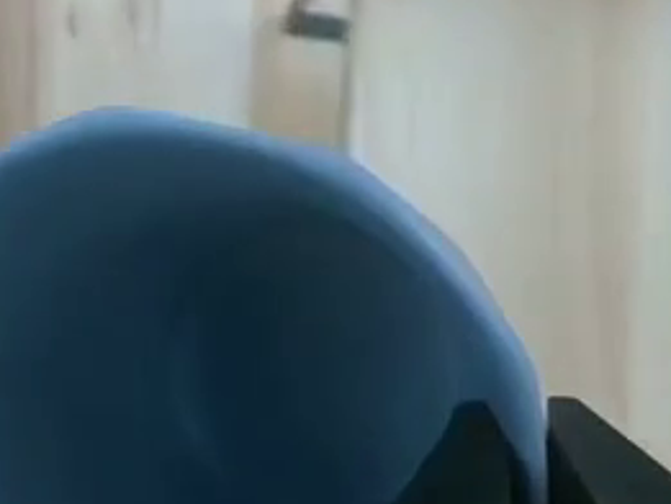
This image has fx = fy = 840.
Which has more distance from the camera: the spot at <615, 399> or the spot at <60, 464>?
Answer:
the spot at <615, 399>
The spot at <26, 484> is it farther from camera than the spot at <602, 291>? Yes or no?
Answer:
no
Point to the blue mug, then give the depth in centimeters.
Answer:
<155, 379>, 15.3 cm
